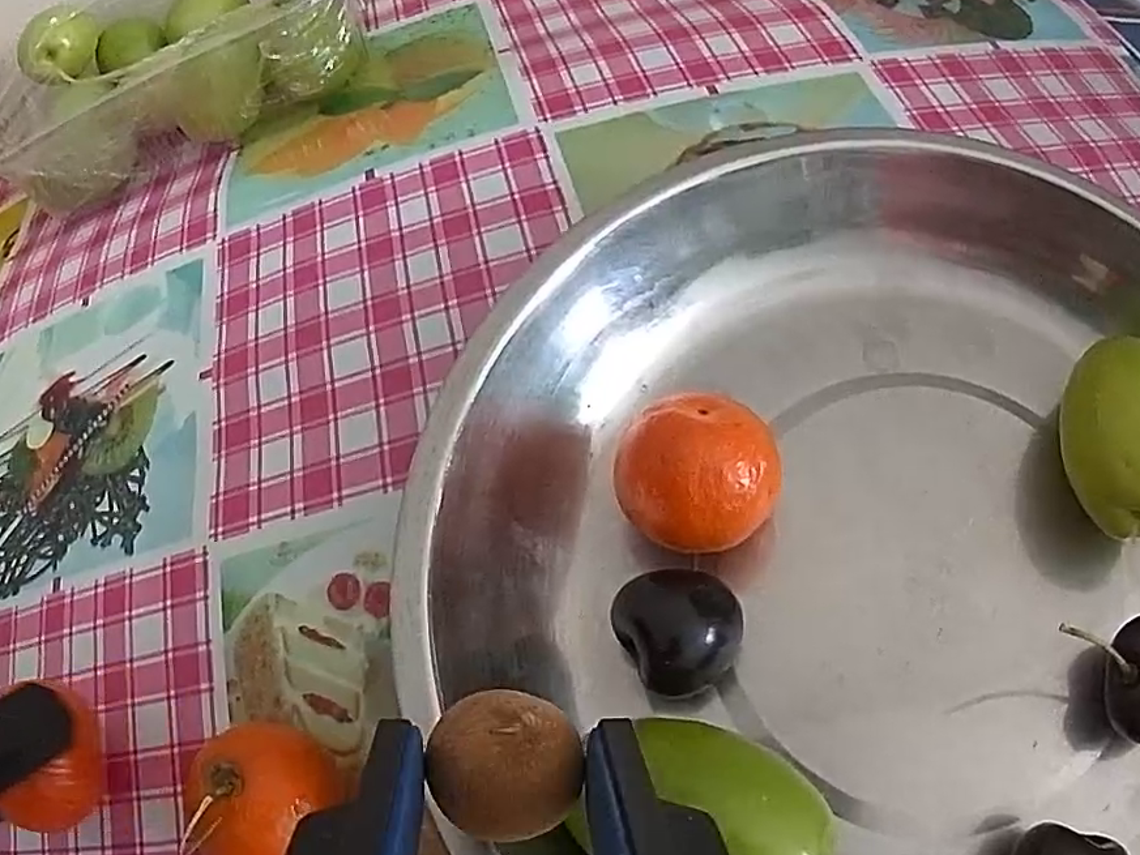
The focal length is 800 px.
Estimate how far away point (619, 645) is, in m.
0.18
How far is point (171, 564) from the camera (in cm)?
22.0
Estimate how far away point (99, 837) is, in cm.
19.3
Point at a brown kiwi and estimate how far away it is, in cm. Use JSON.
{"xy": [507, 765], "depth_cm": 11.5}
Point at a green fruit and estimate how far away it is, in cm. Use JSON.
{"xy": [1130, 436], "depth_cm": 13.3}
